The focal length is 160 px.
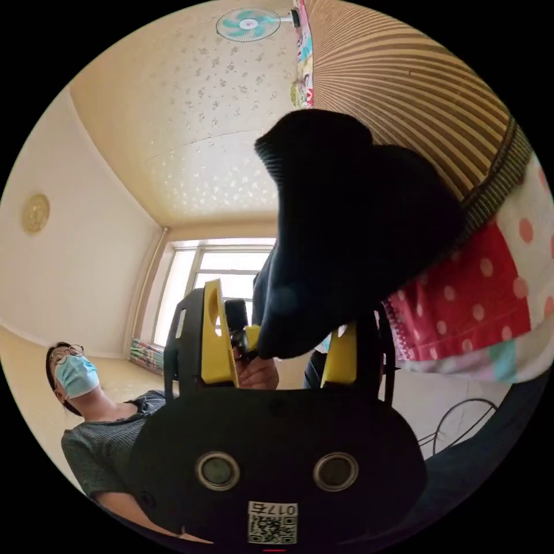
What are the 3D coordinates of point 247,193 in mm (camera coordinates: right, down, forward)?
(-340, -1070, 1761)

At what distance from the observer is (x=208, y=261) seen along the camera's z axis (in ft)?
7.914

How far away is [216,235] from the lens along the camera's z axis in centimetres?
227.9

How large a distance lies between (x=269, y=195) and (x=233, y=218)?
0.702 metres

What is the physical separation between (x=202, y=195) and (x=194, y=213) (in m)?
0.434

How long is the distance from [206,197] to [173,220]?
900 millimetres

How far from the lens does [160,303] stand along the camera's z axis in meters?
2.216

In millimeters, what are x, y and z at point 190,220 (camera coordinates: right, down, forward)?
(-1356, -986, 2262)

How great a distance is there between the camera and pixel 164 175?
4.729 ft

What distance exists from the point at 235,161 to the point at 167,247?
6.303 ft

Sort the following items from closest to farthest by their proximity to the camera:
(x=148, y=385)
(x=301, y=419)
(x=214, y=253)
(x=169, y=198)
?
1. (x=301, y=419)
2. (x=148, y=385)
3. (x=169, y=198)
4. (x=214, y=253)

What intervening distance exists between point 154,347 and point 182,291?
92.7 cm

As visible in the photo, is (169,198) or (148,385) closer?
(148,385)

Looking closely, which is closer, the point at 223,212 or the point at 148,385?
the point at 148,385

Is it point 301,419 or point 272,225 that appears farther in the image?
point 272,225

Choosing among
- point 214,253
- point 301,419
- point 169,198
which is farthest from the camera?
point 214,253

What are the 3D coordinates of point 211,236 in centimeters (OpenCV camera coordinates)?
(-97.9, -70.4, 228.6)

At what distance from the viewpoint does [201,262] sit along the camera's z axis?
2.417 m

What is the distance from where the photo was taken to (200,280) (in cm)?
229.8

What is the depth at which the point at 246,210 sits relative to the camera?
80.58 inches

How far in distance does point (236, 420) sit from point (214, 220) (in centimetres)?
259.4

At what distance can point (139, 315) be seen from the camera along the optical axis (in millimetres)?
1916

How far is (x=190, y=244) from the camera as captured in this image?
246.0cm
